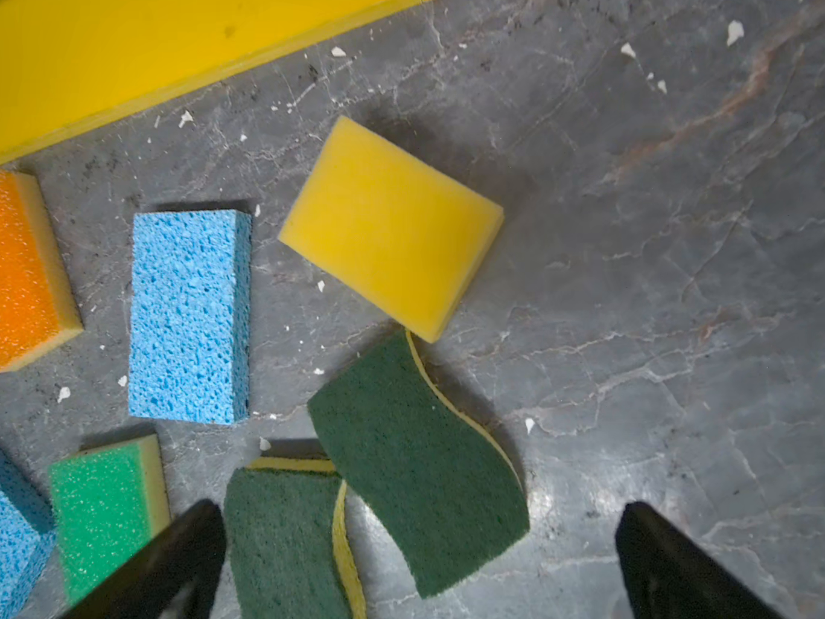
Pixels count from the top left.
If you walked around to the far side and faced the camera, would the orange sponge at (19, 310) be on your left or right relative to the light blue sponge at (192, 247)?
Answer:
Right
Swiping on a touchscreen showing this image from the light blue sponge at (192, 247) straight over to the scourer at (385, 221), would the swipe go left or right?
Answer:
Right
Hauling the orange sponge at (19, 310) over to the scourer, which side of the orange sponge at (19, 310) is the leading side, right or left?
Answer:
Right
